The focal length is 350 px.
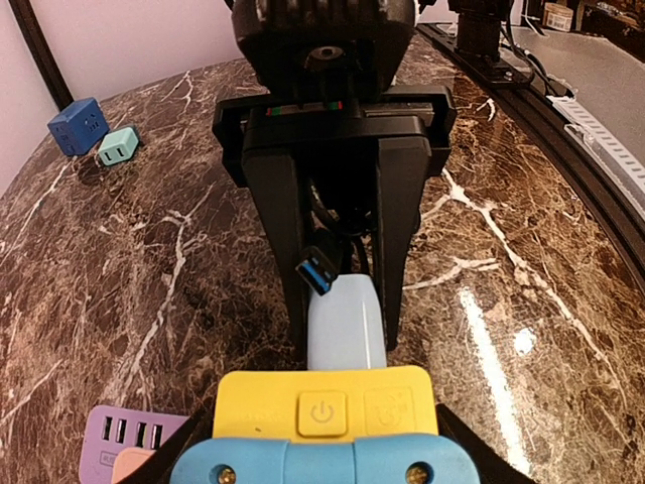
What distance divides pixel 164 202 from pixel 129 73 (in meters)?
0.490

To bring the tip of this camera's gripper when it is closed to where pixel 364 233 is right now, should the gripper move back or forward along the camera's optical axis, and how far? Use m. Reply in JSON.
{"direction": "forward", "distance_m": 0.068}

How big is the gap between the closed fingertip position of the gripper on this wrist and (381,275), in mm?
57

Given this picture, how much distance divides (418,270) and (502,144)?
175 mm

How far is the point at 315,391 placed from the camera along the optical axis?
0.083 m

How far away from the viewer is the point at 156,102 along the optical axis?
459 mm

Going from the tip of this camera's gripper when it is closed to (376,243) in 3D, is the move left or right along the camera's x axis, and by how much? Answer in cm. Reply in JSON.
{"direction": "right", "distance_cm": 2.1}

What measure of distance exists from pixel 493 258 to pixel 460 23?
1.232 ft

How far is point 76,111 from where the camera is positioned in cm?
36.5

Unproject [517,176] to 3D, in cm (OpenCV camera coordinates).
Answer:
(17.3, -5.7, 25.6)

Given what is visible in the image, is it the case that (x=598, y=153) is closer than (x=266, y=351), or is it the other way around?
(x=266, y=351)

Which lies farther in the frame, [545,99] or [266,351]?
[545,99]

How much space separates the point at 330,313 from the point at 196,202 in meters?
0.211

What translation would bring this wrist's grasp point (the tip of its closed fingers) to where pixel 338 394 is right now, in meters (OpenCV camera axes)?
(0.004, -0.016, -0.012)

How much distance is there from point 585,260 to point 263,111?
0.761 feet

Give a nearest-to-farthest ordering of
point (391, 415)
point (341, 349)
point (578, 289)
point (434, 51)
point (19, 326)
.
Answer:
point (391, 415), point (341, 349), point (578, 289), point (19, 326), point (434, 51)

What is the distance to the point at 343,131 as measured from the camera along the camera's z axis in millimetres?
123

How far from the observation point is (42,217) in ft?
1.038

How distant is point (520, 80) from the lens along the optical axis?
0.356 m

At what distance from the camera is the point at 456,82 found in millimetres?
379

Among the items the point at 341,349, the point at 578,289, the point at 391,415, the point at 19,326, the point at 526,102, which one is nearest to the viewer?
the point at 391,415

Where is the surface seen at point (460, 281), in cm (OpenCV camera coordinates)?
(9.1, 2.4, 20.2)

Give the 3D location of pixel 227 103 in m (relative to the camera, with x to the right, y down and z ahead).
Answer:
(-0.038, -0.061, 0.139)

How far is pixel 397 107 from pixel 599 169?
269 millimetres

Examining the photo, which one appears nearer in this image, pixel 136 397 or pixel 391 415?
pixel 391 415

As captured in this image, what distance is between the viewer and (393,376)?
0.084m

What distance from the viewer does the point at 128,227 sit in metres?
0.278
